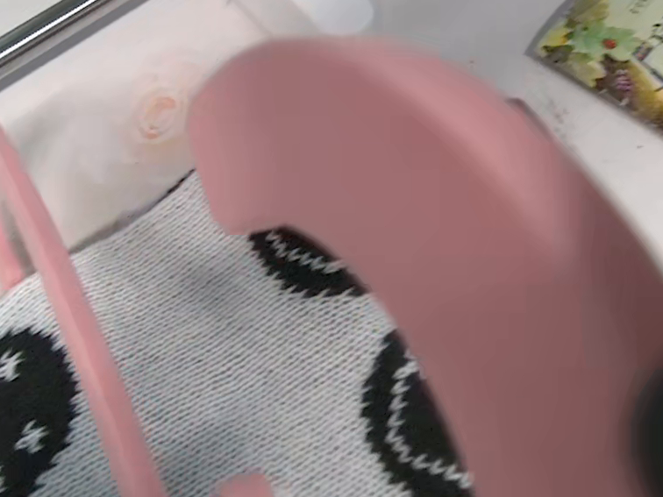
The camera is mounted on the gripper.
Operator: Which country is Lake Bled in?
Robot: Lake Bled is in Slovenia.
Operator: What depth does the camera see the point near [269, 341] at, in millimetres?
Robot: 203 millimeters
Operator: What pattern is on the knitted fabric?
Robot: It has black rounded patches with pale markings on a light grey background.
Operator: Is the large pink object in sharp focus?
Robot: No, it's blurry.
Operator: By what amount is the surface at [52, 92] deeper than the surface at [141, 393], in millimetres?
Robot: 121 millimeters
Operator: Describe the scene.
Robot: A large, curved pink piece fills much of the view, with a thinner pink bar at the left. Behind them is a pale grey knitted fabric with black patches. Around it are a white surface, a metal rail, a pale item with a rose design and a colourful printed picture.
